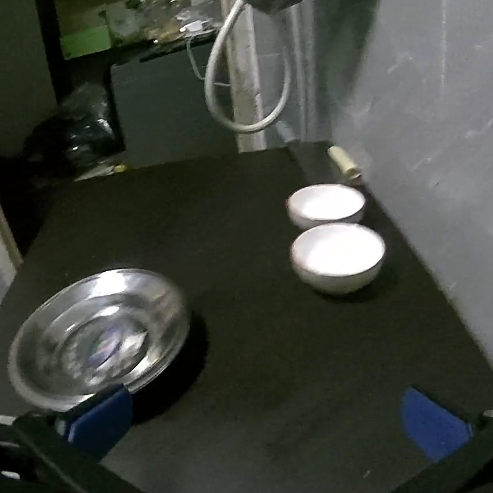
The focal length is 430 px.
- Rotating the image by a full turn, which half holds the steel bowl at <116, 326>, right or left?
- left
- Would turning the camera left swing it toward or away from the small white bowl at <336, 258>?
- away from
